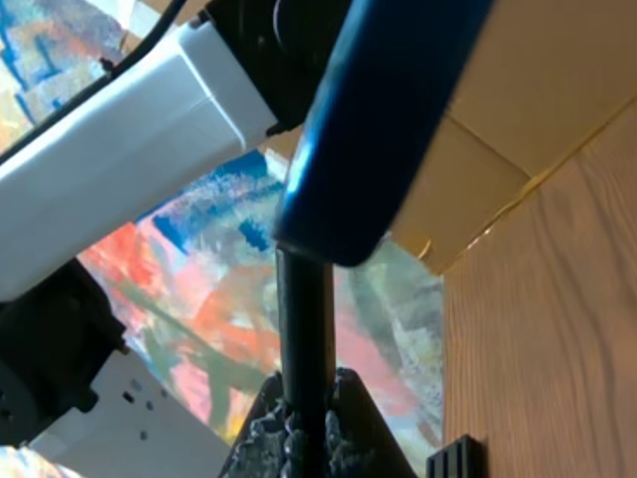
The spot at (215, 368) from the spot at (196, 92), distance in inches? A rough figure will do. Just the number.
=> 40
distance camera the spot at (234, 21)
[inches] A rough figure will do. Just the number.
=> 8
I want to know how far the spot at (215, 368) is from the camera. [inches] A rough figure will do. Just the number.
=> 46
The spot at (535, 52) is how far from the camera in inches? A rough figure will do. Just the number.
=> 27
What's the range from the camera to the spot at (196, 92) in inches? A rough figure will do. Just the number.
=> 8
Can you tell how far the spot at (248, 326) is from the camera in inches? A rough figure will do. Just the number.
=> 43
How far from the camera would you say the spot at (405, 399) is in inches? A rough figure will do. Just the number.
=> 43
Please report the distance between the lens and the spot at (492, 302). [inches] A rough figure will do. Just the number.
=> 28
